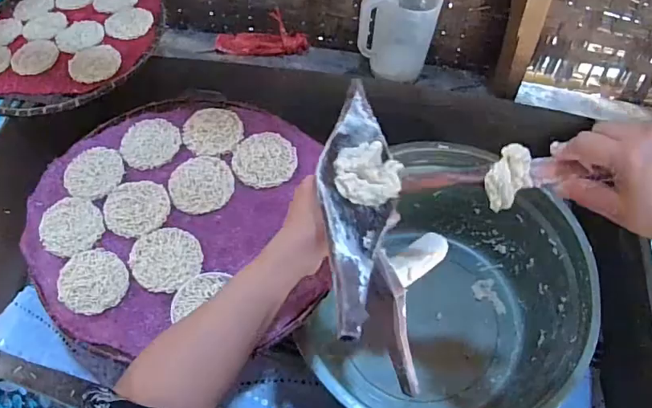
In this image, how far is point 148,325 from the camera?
0.482m

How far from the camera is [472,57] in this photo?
2.997 ft

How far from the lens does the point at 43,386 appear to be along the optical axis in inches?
23.71

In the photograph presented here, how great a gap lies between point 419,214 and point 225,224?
0.334 meters

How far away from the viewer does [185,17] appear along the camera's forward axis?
0.935 meters

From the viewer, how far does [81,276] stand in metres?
0.493

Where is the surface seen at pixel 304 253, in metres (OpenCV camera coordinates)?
(-0.017, 0.041, 0.409)

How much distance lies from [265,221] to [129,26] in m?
0.404

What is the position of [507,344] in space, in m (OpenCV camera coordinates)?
(0.283, 0.224, 0.710)

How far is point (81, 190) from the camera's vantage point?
1.841ft

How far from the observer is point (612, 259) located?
24.66 inches

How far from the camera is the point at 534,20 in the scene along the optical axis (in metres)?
0.714

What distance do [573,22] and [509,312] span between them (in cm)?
54.5

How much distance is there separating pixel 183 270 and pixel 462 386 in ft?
1.449

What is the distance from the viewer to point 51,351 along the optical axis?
64.1 centimetres

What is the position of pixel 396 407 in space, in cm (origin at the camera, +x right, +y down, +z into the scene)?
(10.4, 28.9, 65.1)
